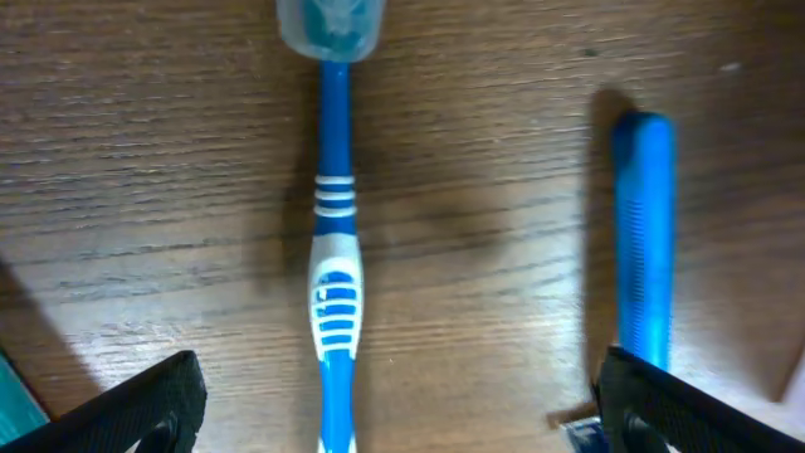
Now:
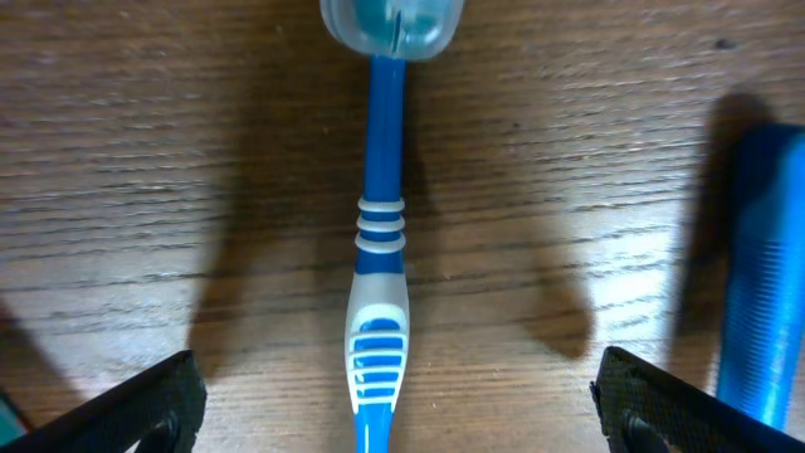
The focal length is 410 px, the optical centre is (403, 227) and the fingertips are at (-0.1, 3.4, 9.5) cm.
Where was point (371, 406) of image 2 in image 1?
[333, 352]
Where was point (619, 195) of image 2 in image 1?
[526, 171]
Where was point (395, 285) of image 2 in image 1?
[348, 244]
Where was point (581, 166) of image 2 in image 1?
[494, 148]
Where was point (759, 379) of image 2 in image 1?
[643, 319]
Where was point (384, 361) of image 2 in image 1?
[342, 310]
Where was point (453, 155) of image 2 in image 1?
[390, 140]
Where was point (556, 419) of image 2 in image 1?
[496, 370]
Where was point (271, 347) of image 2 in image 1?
[247, 310]
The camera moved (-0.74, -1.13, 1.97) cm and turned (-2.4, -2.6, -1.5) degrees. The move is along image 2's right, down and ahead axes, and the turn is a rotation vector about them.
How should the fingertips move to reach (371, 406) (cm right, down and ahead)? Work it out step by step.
Match in image 1: (333, 352)
Lens distortion: small
Without the rotation = (333, 352) rotated by (2.4, 2.6, 1.5) degrees = (350, 331)
Parallax in y = 331 − 406 = -75 px
Pixels from centre = 331 − 227 = 104 px
Depth = (focal length × move down − pixels from centre × move ahead) / parallax = (410 × (-1.13) − 104 × 1.97) / (-75) = (-463.3 − 204.88) / (-75) = -668.18 / (-75) = 8.9 cm
Right of the camera = (x − centre x) × depth / focal length = (371 − 403) × 8.9 / 410 = -0.7 cm
Down from the camera = (y − centre y) × depth / focal length = (406 − 227) × 8.9 / 410 = 3.9 cm
Offset = (right, down, depth) − fingertips = (-0.7, 3.9, 8.9) − (-0.1, 3.4, 9.5) = (-0.6, 0.5, -0.6) cm
Would closing now pinch that exact spot? yes
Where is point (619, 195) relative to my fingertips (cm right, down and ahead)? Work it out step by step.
Match in image 1: (526, 171)
Lens distortion: small
Without the rotation = (526, 171) rotated by (2.4, 2.6, 1.5) degrees = (549, 156)
Parallax in x = 549 − 619 = -70 px
Pixels from centre = 549 − 403 = 146 px
Depth = (focal length × move right − pixels from centre × move ahead) / parallax = (410 × (-0.74) − 146 × 1.97) / (-70) = (-303.4 − 287.62) / (-70) = -591.02 / (-70) = 8.4 cm
Right of the camera = (x − centre x) × depth / focal length = (619 − 403) × 8.4 / 410 = 4.4 cm
Down from the camera = (y − centre y) × depth / focal length = (195 − 227) × 8.4 / 410 = -0.7 cm
Offset = (right, down, depth) − fingertips = (4.4, -0.7, 8.4) − (-0.1, 3.4, 9.5) = (4.5, -4.1, -1.1) cm
Would closing now pinch that exact spot? no
